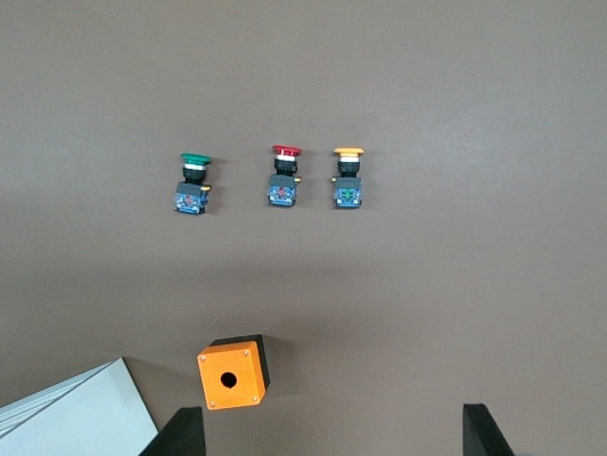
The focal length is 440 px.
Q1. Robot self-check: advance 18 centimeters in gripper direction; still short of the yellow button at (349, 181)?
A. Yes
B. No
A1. A

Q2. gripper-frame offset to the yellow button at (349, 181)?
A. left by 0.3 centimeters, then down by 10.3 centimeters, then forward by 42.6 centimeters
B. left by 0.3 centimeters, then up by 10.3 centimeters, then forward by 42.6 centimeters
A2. B

